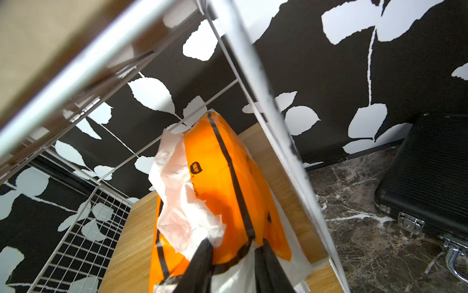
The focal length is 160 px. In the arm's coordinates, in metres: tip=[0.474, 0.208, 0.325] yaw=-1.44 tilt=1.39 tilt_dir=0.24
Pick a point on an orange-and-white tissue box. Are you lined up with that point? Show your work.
Orange-and-white tissue box: at (217, 177)
Spot straight below the gripper: (232, 244)
Error right in the image ≈ -0.002 m
Error up in the image ≈ 0.034 m
Image right, in the arm's axes = (cos(yaw), sin(yaw)) = (cos(-1.44), sin(-1.44)) = (0.130, -0.991)
Image up, in the arm's axes = (-sin(yaw), cos(yaw)) = (0.991, 0.130)
Move = error right × image right + error up × image up = -0.002 × (0.130, -0.991) + 0.034 × (0.991, 0.130) = (0.033, 0.006) m
Goal = tip + move = (0.474, 0.208) + (0.033, 0.006) = (0.507, 0.214) m
Length of the move = √(0.033² + 0.006²) = 0.034 m
Lined up (within 0.02 m)? 0.034 ≥ 0.02, so no
